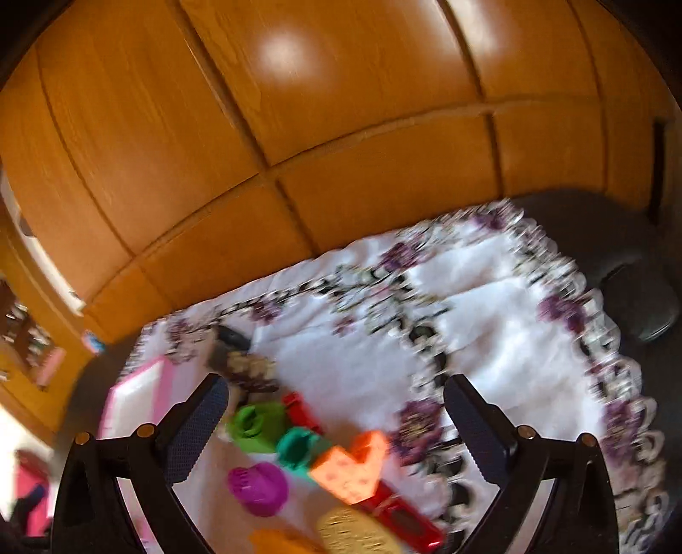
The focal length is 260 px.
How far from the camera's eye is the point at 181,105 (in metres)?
0.287

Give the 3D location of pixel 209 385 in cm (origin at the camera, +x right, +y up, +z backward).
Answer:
(-4.9, -3.4, -9.1)

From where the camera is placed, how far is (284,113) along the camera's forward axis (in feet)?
1.061

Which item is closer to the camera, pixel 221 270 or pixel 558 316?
pixel 558 316

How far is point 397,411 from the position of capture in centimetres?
20.6

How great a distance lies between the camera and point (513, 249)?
27.2 centimetres

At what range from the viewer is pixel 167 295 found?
547 millimetres

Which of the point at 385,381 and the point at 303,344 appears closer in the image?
the point at 385,381

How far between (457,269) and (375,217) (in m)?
0.201

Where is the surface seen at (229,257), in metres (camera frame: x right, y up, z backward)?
(-0.212, 0.081, -0.490)

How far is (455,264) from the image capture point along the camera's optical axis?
298 millimetres

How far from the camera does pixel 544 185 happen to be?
0.368 m

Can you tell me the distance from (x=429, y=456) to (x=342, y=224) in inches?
15.24

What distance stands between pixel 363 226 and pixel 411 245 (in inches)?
4.90

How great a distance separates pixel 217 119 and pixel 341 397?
17.06 inches

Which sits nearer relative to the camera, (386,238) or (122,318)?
(386,238)

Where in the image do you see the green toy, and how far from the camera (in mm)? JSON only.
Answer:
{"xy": [253, 428], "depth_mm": 201}

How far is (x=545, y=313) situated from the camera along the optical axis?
0.652 feet
